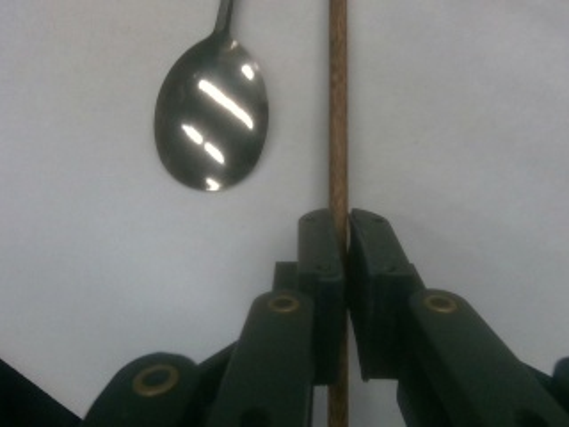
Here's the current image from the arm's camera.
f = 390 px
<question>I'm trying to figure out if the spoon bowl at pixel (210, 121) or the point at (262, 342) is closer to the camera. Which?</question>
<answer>the point at (262, 342)</answer>
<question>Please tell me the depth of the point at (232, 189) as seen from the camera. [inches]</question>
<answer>4.9in</answer>
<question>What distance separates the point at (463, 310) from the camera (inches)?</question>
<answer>2.5in</answer>
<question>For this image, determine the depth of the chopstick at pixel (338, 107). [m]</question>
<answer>0.128m</answer>
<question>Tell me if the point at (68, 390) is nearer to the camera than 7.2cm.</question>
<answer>nope</answer>
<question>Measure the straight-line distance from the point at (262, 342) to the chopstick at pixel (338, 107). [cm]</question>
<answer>9.2cm</answer>
